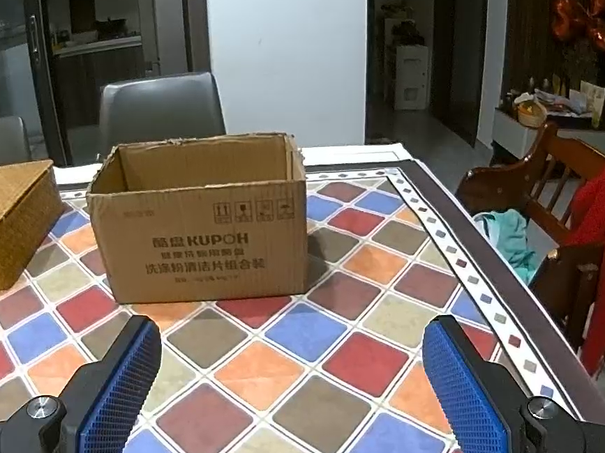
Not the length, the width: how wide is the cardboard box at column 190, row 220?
22.7cm.
